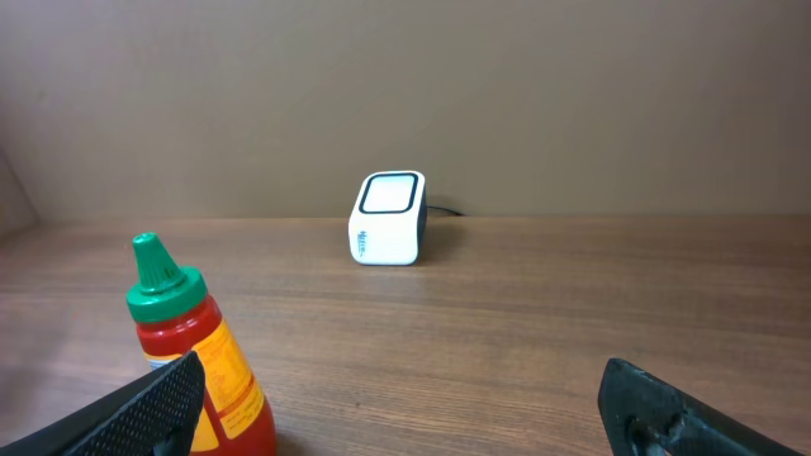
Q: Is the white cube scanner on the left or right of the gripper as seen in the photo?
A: Left.
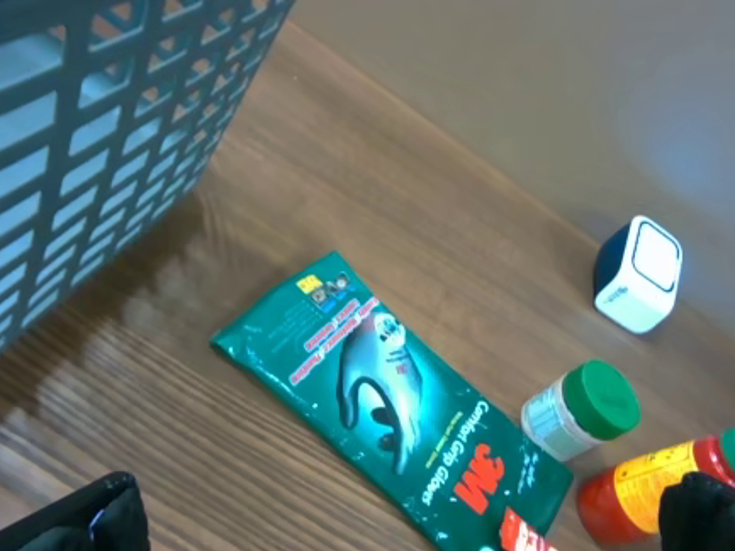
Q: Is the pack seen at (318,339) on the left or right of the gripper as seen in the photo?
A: Left.
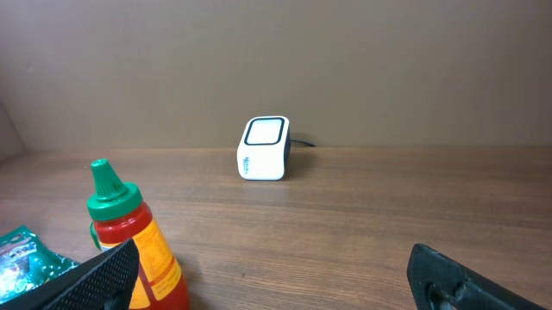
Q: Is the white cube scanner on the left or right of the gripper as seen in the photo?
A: Left.
